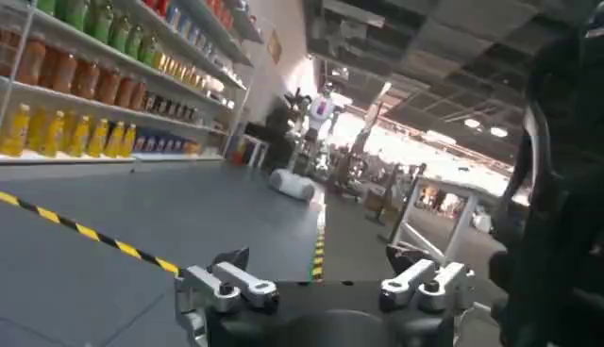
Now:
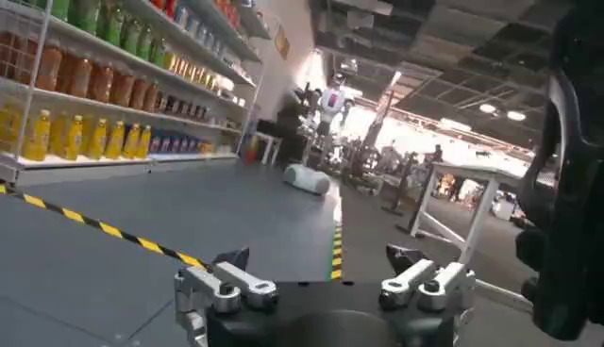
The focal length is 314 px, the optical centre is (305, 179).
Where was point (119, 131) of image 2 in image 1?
[102, 129]
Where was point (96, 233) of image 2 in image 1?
[72, 235]
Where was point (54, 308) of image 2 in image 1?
[20, 315]
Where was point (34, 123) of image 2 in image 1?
[12, 117]
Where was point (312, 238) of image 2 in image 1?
[294, 245]
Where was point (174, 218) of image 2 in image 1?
[154, 220]
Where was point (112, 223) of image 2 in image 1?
[88, 224]
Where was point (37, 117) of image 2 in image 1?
[16, 111]
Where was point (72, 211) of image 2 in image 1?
[47, 211]
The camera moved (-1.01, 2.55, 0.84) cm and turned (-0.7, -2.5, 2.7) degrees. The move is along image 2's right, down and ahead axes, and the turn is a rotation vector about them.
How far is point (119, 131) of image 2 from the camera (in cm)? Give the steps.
In image 1: (102, 129)
Lens distortion: small
With the camera's turn undone = (102, 129) rotated by (0.7, 2.5, -2.7) degrees = (118, 136)
Parallax in y = 136 - 131 = 5 px, too small to triangulate
Depth by eye ≈ 203.6 cm
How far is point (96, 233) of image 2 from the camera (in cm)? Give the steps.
In image 1: (72, 235)
Lens distortion: small
With the camera's turn undone = (72, 235) rotated by (0.7, 2.5, -2.7) degrees = (96, 240)
Parallax in y = 240 - 233 = 7 px, too small to triangulate
Depth by eye ≈ 124.3 cm
